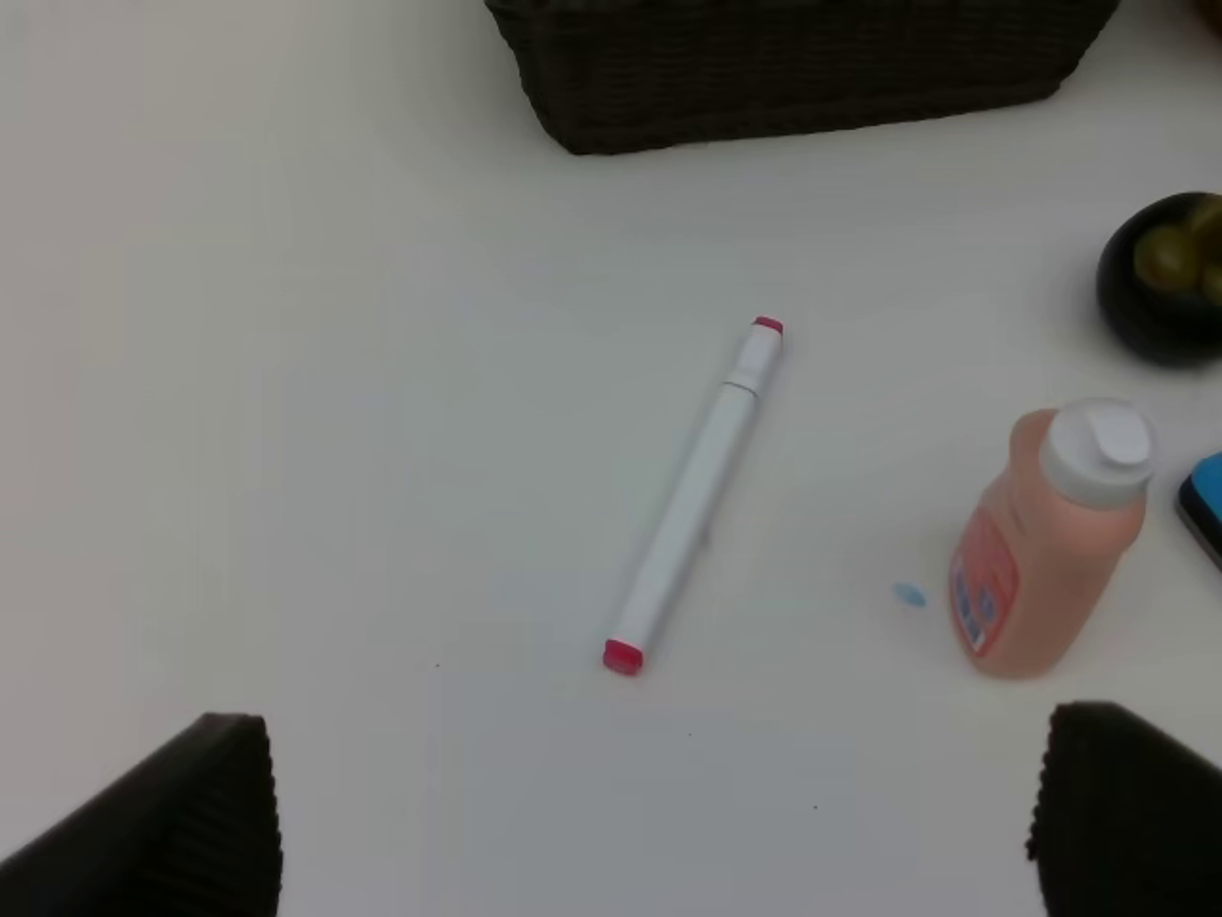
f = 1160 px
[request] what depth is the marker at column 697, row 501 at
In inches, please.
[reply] About 15.5 inches
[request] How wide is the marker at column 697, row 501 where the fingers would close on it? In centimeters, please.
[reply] About 1.6 centimeters
